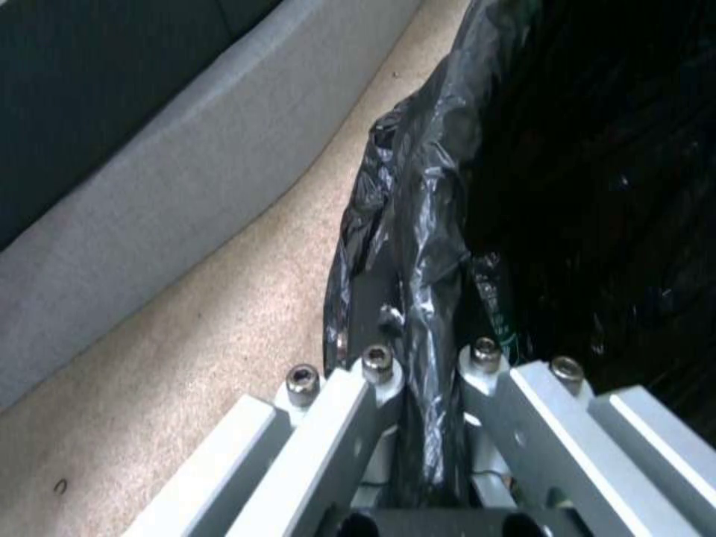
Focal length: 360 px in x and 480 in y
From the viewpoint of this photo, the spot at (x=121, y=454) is 453 mm away.
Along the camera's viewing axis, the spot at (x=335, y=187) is 591 mm out.
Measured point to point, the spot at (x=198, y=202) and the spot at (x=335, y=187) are 207 mm apart.
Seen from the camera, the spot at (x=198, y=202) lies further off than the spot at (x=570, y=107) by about 348 mm.
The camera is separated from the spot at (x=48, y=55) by 328 mm.
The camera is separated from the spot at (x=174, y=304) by 547 mm.
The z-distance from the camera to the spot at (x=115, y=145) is 401 mm.
